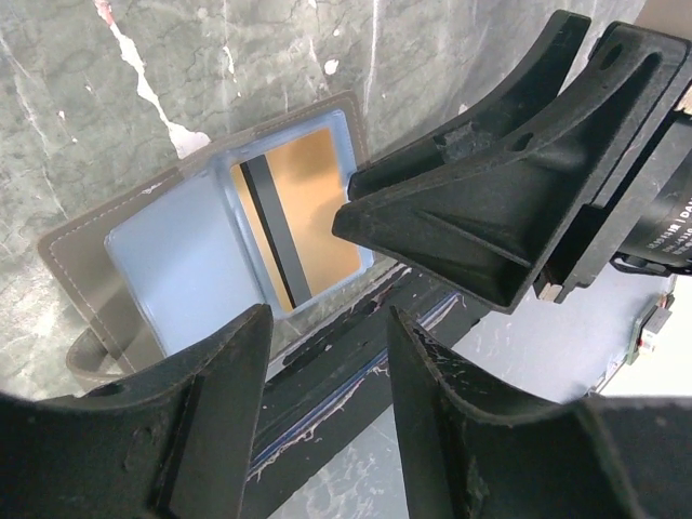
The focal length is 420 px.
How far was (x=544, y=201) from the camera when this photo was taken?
15.5 centimetres

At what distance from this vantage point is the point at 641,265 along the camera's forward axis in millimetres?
184

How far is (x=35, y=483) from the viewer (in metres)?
0.041

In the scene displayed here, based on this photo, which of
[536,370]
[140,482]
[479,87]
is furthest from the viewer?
[536,370]

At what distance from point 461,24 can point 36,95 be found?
219mm

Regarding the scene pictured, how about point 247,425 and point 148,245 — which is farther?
point 148,245

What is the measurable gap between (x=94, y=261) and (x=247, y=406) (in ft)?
0.340

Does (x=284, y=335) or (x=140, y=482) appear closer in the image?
(x=140, y=482)

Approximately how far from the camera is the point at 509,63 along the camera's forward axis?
28.4cm

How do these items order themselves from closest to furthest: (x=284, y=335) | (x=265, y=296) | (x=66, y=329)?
(x=66, y=329), (x=265, y=296), (x=284, y=335)

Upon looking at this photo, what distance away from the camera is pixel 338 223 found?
179mm

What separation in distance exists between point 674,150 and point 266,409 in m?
0.240

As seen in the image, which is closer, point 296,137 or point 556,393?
point 296,137

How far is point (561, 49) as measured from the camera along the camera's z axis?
168 millimetres

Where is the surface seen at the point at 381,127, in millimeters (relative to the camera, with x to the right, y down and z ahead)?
(20, -77, 239)

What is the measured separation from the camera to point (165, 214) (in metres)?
0.170

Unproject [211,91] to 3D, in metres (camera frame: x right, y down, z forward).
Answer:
(-0.057, -0.072, 0.178)

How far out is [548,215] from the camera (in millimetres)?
153

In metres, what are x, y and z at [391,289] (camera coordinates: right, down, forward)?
(0.033, 0.019, 0.296)

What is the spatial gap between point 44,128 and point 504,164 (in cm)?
16.5

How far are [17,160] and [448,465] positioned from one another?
169 millimetres

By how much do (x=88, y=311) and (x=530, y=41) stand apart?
1.032 ft

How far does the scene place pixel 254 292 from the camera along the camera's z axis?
21.4cm
